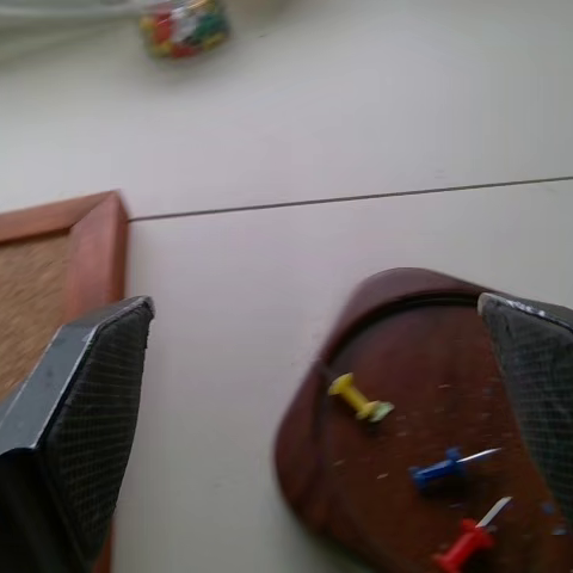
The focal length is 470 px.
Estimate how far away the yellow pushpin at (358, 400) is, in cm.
13.6
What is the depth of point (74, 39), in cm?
33.7
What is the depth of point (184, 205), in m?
0.215
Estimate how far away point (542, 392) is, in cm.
8.0
